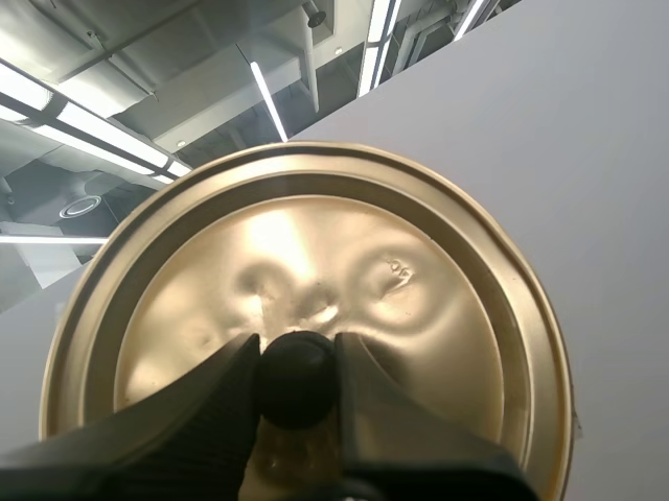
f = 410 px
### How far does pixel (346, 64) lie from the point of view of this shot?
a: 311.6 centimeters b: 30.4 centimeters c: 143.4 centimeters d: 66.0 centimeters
a

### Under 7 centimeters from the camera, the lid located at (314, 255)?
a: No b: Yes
a

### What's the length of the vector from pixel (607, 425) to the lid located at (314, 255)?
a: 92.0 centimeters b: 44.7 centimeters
b

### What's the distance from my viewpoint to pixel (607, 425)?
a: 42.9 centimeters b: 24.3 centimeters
a

